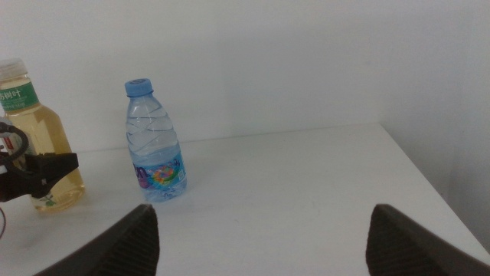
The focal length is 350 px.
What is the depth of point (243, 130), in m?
0.653
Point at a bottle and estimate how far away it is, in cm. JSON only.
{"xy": [154, 146], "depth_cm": 44.7}
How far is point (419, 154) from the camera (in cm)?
66.4
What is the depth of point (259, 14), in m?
0.561
